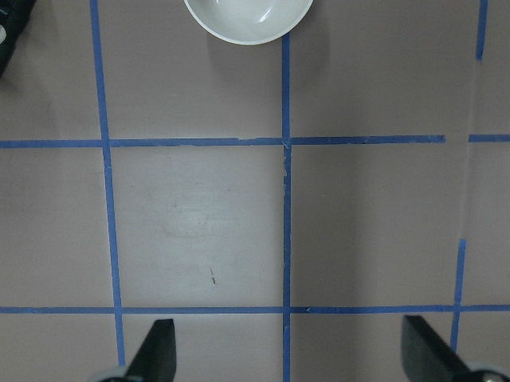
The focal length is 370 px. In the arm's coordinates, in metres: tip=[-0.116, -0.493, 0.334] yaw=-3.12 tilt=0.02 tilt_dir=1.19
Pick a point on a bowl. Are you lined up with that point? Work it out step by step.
Bowl: pixel (240, 21)
Where the gripper would land: (270, 201)
Gap right in the picture ≈ -0.033 m
Gap up in the picture ≈ 0.230 m
Picture right, in the arm's axes = (cos(yaw), sin(yaw)) = (cos(-3.12), sin(-3.12)) = (-1.000, -0.022)
Picture up, in the arm's axes = (-sin(yaw), cos(yaw)) = (0.022, -1.000)
Move = gap right × picture right + gap up × picture up = -0.033 × (-1.000, -0.022) + 0.230 × (0.022, -1.000) = (0.038, -0.229) m
Target = tip + move = (-0.116, -0.493) + (0.038, -0.229) = (-0.078, -0.722) m
Length of the move = √(0.038² + (-0.229)²) = 0.232 m
Lined up (within 0.02 m)? 0.232 ≥ 0.02, so no
